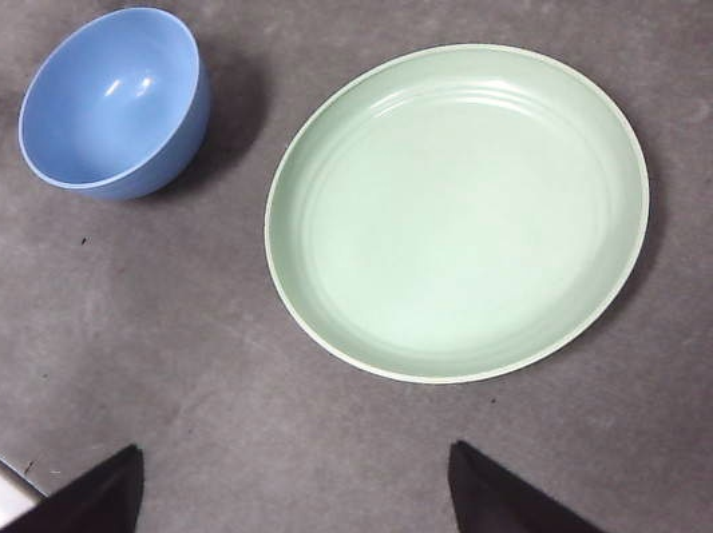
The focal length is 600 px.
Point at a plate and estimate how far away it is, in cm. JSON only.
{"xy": [456, 213], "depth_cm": 34.7}
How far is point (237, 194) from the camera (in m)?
0.407
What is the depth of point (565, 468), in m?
0.294
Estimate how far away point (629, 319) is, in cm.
30.6
